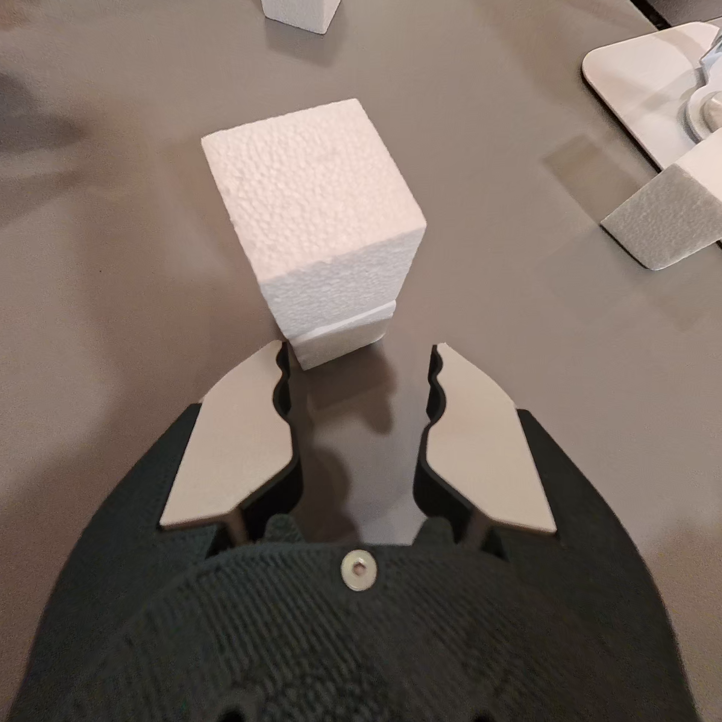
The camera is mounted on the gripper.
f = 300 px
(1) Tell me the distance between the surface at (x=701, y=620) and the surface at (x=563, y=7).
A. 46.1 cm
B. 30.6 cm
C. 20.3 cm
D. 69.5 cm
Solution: A.
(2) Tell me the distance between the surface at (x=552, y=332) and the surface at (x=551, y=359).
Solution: 1.8 cm.
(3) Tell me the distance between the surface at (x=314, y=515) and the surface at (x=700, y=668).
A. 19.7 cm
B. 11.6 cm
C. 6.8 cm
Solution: A.
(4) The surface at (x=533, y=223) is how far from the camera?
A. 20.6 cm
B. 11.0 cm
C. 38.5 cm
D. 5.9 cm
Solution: A.
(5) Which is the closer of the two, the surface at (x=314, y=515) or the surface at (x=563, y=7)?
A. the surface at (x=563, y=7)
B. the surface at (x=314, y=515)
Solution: B.
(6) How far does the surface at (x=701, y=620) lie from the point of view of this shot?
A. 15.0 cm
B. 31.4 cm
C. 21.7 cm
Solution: A.
